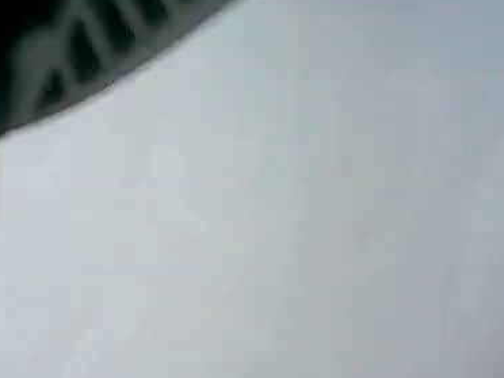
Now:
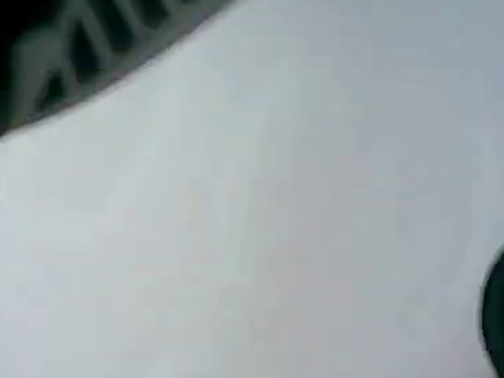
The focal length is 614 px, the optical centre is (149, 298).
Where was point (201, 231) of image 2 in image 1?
[165, 234]
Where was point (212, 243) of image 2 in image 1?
[176, 245]
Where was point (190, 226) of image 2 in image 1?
[154, 231]
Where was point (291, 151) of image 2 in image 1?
[249, 150]
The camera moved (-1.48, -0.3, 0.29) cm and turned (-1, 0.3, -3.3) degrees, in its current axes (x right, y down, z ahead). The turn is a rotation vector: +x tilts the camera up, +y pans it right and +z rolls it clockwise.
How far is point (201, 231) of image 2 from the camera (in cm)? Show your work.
Same point in image 1: (165, 234)
Lens distortion: small
With the camera's turn undone = (165, 234) rotated by (1, -0.3, 3.3) degrees = (166, 224)
Shift in x = 166 - 201 = -35 px
Pixels from centre = 166 - 149 = 17 px
Depth = (focal length · move right - pixels from centre · move ahead) / shift = (614 · (-1.48) - 17 · 0.29) / (-35) = (-908.72 - 4.93) / (-35) = -913.65 / (-35) = 26.1 cm
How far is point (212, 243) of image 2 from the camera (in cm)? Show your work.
Same point in image 1: (176, 245)
Lens distortion: small
With the camera's turn undone = (176, 245) rotated by (1, -0.3, 3.3) degrees = (176, 236)
Shift in x = 176 - 212 = -36 px
Pixels from centre = 176 - 149 = 27 px
Depth = (focal length · move right - pixels from centre · move ahead) / shift = (614 · (-1.48) - 27 · 0.29) / (-36) = (-908.72 - 7.83) / (-36) = -916.55 / (-36) = 25.5 cm
